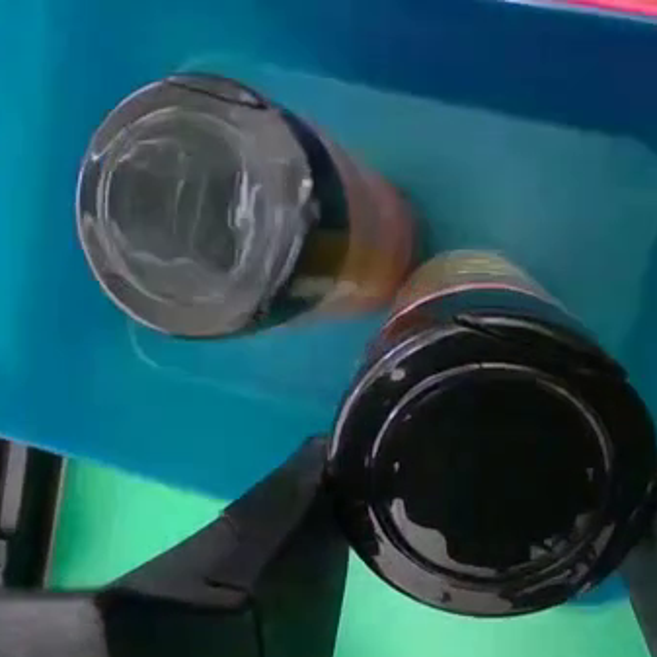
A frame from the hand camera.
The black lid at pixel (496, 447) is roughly 1.7 in across.
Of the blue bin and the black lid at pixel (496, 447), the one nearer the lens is the black lid.
